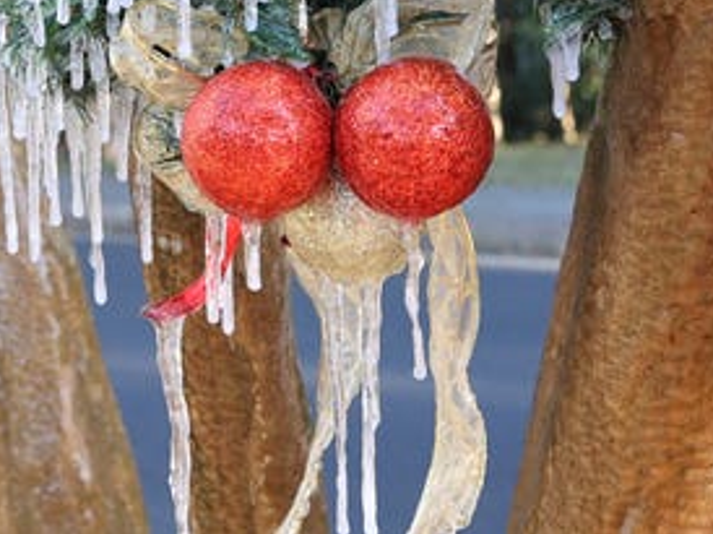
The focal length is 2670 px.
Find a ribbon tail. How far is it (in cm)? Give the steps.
Location: (196, 285)
Edge pixels: (160, 324), (240, 227)
Span in pixels = √((240 − 160)² + (324 − 227)²) = 126 px
Real span ≈ 5.6 cm
Depth = focal length × real span / span in pixels = 2670 × 5.6 / 126 = 118.7 cm
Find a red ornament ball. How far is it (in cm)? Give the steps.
Location: (415, 139)
Edge pixels: (409, 220), (417, 58)
Span in pixels = √((417 − 409)² + (220 − 58)²) = 162 px
Real span ≈ 6.6 cm
Depth = focal length × real span / span in pixels = 2670 × 6.6 / 162 = 108.8 cm
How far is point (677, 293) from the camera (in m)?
1.08
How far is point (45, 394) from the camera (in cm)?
161.0
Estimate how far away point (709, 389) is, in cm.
110.1
